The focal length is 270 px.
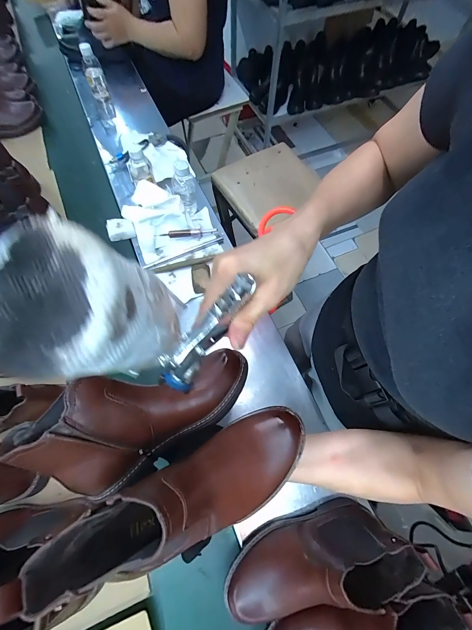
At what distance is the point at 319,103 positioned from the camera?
1.607 meters

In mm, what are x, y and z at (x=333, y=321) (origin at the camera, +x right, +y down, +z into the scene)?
(157, 11, 438)

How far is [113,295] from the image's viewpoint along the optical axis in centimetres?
13.0

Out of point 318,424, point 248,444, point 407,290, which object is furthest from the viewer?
point 318,424

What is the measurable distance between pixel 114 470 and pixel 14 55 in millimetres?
1482

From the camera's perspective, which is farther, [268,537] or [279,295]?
[268,537]

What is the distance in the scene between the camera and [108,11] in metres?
0.903

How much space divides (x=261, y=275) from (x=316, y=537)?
399 millimetres

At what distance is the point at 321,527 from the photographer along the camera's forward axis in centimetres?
40.4

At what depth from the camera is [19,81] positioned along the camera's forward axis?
99.5cm

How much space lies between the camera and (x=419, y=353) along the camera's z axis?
225 mm

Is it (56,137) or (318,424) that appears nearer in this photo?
(318,424)

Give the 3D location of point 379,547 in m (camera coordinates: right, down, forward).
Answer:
(0.180, 0.291, 0.337)

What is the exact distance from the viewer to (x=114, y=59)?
0.995 meters

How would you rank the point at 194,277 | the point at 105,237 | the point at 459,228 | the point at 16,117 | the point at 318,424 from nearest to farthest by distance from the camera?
the point at 459,228 < the point at 318,424 < the point at 194,277 < the point at 105,237 < the point at 16,117

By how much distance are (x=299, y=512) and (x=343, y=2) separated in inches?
75.95

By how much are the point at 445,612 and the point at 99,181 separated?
1.177 meters

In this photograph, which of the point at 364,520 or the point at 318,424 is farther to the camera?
the point at 318,424

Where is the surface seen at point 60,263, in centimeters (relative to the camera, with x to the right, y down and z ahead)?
(-8.4, -2.5, 12.9)

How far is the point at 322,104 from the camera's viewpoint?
5.318 feet

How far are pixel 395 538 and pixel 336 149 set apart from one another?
2228 millimetres

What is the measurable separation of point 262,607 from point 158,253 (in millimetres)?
679

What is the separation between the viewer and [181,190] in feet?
2.224
